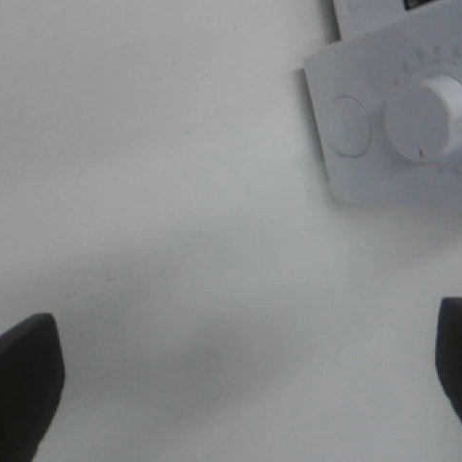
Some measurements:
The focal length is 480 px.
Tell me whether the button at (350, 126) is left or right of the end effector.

Right, that's it.

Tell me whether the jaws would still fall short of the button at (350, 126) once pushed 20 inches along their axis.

No.

